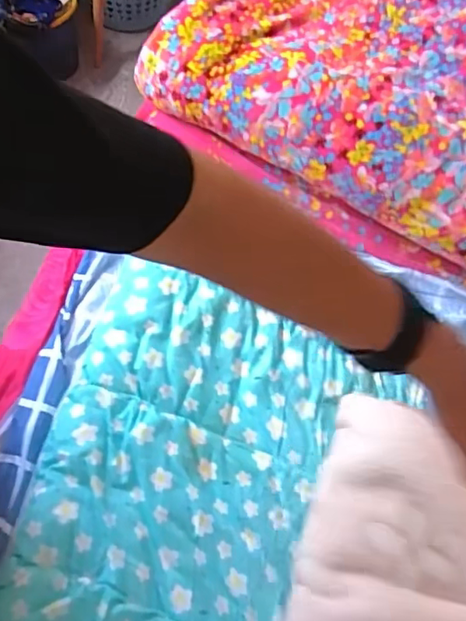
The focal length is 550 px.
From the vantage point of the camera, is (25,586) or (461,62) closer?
(25,586)

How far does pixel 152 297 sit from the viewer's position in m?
0.824

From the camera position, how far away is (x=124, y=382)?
31.43 inches

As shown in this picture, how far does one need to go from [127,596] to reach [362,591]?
0.891ft

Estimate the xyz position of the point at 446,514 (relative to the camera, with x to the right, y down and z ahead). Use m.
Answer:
(0.235, 0.217, 0.728)

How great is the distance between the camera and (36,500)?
74.4 cm

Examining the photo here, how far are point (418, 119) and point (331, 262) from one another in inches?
23.36

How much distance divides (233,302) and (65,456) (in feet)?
1.023

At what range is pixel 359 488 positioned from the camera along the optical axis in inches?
29.43

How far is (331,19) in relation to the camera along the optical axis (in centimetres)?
89.2

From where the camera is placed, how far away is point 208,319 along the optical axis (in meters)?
0.842

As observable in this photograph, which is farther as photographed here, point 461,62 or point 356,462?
point 461,62

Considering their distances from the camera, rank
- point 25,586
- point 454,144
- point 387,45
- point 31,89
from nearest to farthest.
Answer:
point 31,89
point 25,586
point 454,144
point 387,45

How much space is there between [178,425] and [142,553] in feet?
0.505

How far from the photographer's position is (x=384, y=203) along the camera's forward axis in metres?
0.854

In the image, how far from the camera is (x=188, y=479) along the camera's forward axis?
2.578ft

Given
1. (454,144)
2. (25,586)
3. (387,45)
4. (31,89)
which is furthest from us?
(387,45)

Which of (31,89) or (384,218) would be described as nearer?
(31,89)

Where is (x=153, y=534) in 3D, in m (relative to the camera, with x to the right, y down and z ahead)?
(-0.107, 0.272, 0.766)

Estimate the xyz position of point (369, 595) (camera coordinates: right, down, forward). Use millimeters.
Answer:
(140, 296, 705)

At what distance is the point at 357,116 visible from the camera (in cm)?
81.6

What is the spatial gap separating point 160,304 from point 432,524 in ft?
1.379

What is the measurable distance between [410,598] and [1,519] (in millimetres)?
501
